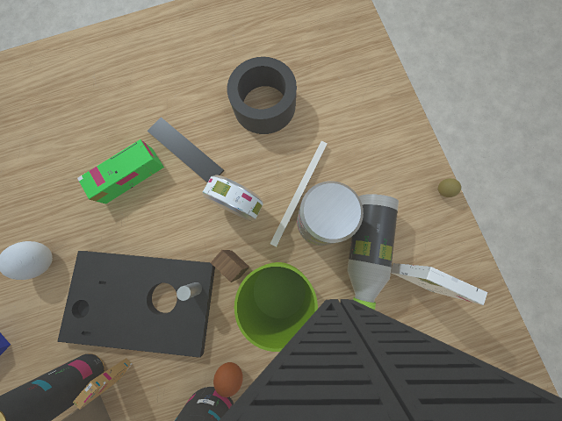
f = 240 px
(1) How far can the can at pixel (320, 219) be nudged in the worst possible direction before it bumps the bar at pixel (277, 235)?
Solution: Approximately 0.8cm.
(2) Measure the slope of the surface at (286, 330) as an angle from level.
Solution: Approximately 89°.
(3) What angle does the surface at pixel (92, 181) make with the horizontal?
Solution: Approximately 0°.
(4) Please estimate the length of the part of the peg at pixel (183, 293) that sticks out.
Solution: Approximately 4.3cm.
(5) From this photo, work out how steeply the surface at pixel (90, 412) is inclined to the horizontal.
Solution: Approximately 90°.
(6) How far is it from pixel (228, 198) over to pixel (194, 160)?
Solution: Approximately 14.1cm.
